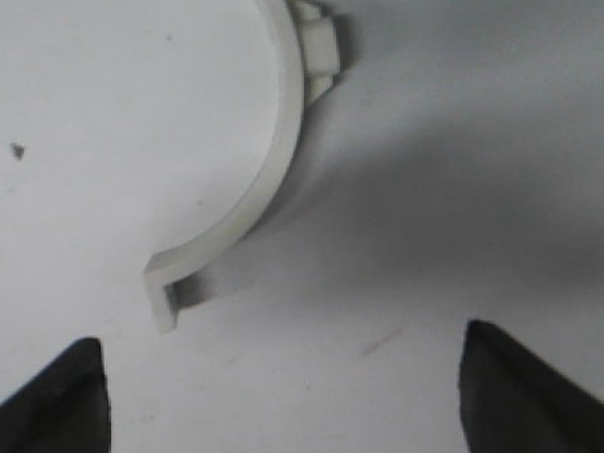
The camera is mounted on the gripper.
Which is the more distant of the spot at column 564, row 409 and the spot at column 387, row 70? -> the spot at column 387, row 70
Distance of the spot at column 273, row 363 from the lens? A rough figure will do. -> 238 mm
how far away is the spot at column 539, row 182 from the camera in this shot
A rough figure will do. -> 236 mm
